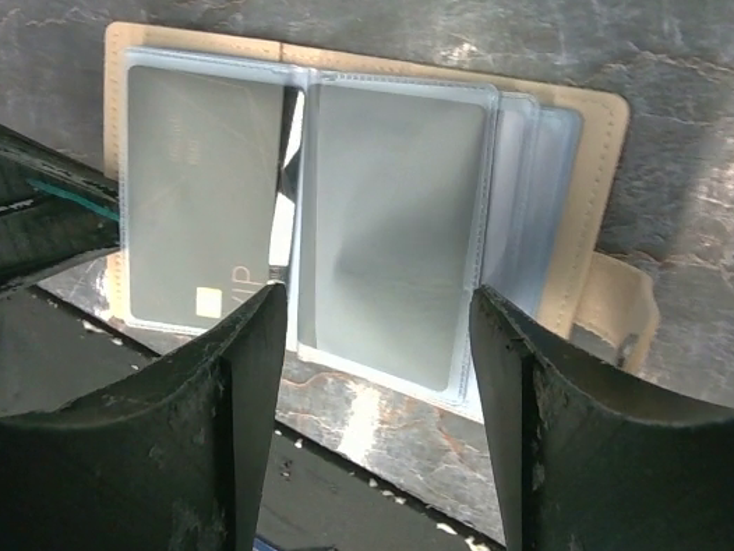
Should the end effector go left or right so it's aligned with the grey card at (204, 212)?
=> Left, no doubt.
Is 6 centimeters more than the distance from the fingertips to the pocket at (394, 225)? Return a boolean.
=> true
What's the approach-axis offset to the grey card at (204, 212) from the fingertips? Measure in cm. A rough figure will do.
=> Roughly 4 centimeters ahead of the tips.
